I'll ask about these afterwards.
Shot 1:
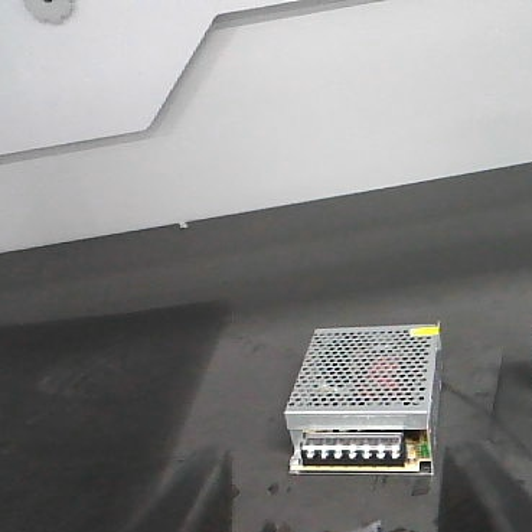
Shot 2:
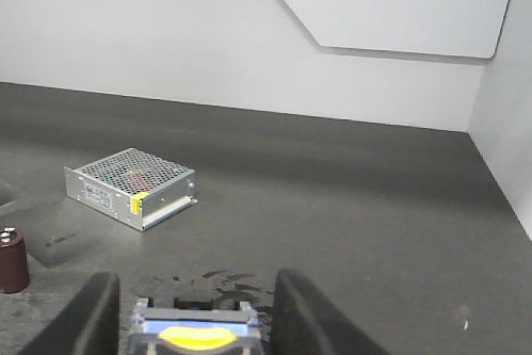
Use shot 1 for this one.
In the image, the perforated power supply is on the right.
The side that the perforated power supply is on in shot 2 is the left.
